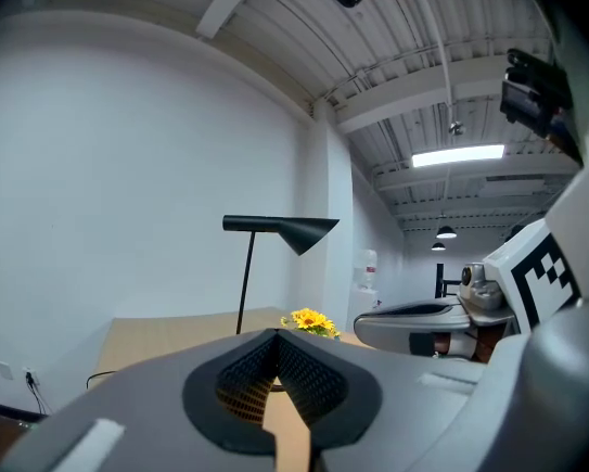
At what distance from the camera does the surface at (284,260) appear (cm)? roughly 125.4 centimeters
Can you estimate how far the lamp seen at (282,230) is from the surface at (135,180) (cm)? roughly 76.9 centimeters
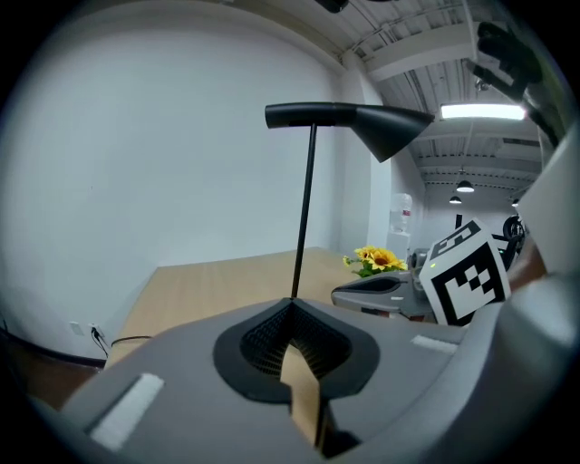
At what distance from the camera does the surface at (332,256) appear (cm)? roughly 76.9 centimeters
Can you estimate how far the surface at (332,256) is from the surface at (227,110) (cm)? roughly 99.1 centimeters
